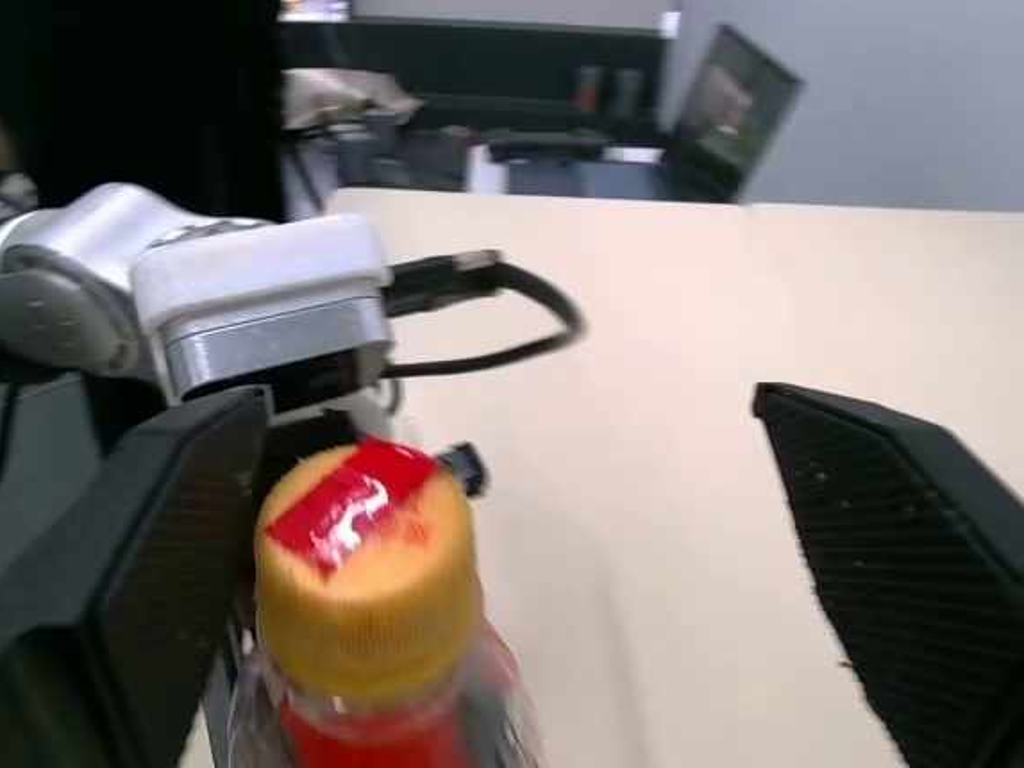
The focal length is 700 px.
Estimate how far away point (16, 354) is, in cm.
26.1
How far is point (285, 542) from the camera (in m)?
0.087
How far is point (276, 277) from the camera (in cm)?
12.7
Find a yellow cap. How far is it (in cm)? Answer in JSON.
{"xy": [377, 629], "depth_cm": 8.1}
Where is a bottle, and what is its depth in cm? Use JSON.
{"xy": [377, 668], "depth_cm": 8.3}
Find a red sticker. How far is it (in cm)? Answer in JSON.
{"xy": [338, 513], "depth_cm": 8.9}
